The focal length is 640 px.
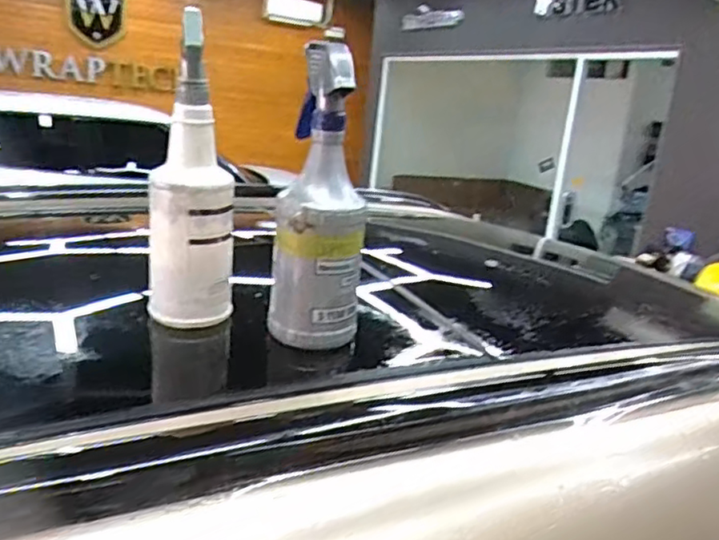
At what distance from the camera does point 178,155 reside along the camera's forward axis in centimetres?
63.9

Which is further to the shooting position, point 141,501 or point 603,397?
point 603,397

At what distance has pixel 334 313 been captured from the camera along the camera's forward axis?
0.650 m

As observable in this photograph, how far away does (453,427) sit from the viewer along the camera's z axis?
1.783ft

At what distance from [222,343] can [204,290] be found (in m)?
0.077

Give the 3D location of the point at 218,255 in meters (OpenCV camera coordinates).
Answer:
(-0.146, -0.015, 0.661)

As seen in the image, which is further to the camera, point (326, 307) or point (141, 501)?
point (326, 307)

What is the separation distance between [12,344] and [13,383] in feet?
0.212

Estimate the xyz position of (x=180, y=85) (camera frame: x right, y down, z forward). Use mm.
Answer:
(-175, -180, 624)

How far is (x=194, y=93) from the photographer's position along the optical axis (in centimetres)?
62.4

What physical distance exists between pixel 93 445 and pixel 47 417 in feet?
0.146

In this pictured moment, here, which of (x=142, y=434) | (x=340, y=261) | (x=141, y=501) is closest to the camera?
(x=141, y=501)

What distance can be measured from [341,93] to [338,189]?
0.303 ft

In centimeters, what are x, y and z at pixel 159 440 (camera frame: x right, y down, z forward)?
(-17.6, 15.0, 56.3)

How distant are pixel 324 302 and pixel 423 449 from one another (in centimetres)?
17.6

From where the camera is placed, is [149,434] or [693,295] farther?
[693,295]

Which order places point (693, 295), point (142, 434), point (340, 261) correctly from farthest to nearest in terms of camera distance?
point (693, 295) > point (340, 261) > point (142, 434)

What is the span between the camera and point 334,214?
0.600 metres

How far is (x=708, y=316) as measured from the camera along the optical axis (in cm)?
119.3

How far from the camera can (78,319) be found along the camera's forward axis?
66.3 centimetres

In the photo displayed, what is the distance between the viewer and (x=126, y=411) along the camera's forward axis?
0.582 m

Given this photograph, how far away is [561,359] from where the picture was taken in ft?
2.323

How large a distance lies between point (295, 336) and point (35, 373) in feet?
0.783
